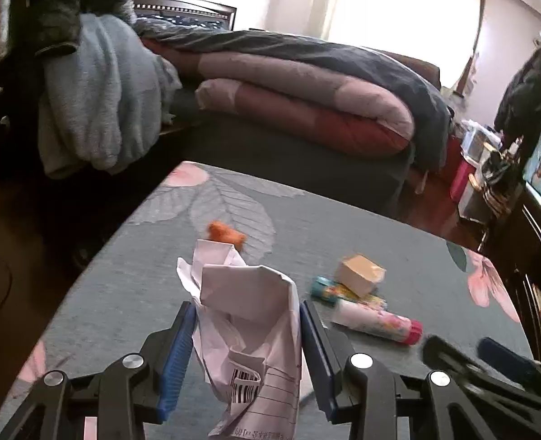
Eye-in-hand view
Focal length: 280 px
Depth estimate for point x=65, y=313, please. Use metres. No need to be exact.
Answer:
I'd say 0.16 m.
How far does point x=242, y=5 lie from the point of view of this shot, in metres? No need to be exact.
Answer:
2.40 m.
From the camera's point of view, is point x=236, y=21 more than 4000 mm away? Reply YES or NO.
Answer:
NO
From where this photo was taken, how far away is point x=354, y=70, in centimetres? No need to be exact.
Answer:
The camera is 52 cm from point x=354, y=70.
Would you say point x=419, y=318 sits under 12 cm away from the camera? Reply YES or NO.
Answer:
NO
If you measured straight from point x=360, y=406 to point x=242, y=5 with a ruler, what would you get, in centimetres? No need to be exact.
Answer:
~340 cm
